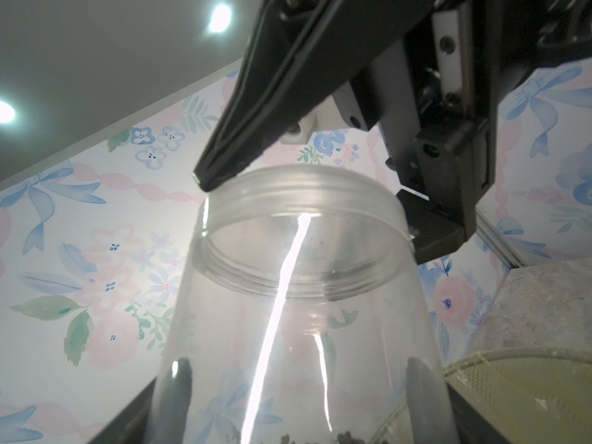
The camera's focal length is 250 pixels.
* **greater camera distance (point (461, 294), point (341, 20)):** Point (461, 294)
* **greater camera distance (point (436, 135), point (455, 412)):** Point (436, 135)
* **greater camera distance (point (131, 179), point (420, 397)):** Point (131, 179)
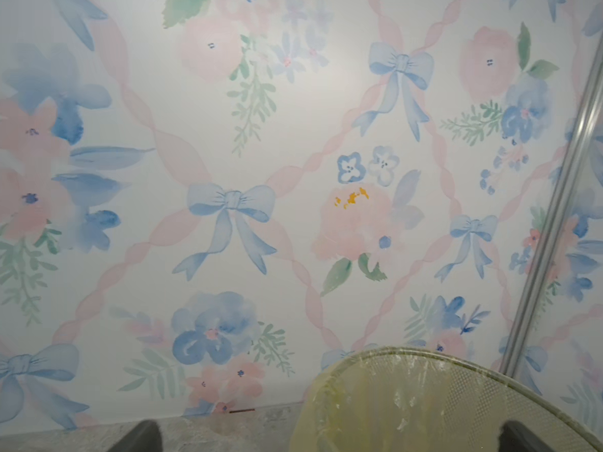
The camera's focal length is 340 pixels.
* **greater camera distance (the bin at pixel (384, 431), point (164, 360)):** Point (164, 360)
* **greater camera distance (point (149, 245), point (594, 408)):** Point (594, 408)
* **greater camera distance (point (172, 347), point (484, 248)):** Point (484, 248)
